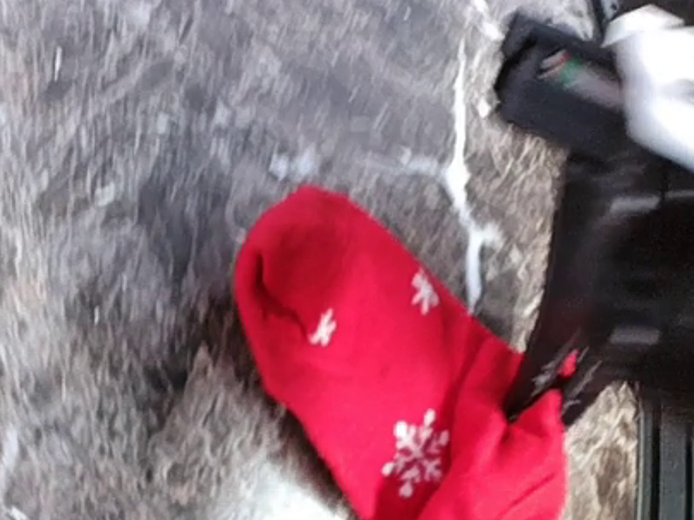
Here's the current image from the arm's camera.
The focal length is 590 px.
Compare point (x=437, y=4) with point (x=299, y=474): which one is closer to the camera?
point (x=299, y=474)
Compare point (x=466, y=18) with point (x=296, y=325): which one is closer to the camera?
point (x=296, y=325)
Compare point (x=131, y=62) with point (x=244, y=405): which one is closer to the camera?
point (x=244, y=405)
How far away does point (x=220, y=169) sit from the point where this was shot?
171 millimetres
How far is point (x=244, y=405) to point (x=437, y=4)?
244 millimetres
